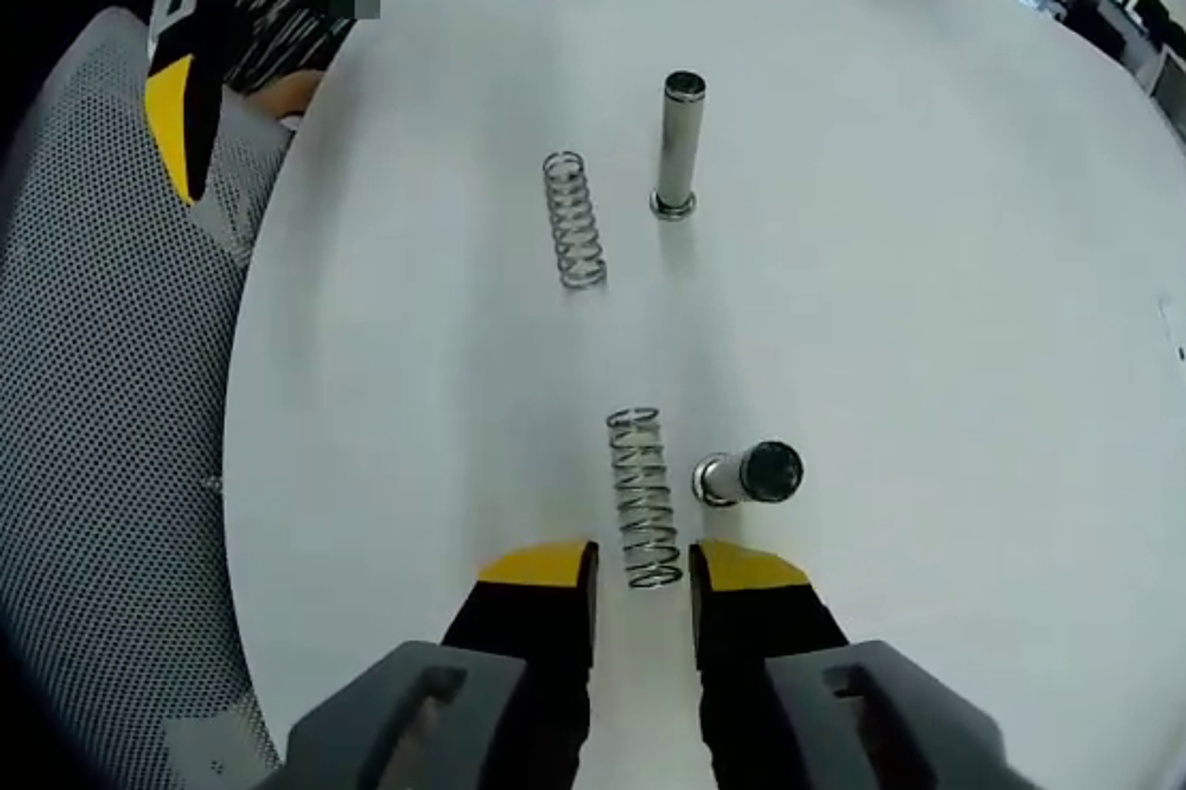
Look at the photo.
[request] Before I do anything, I need to know how wide the spring near (633,428) is. (Unit: centimetres)
[reply] 1.7 cm
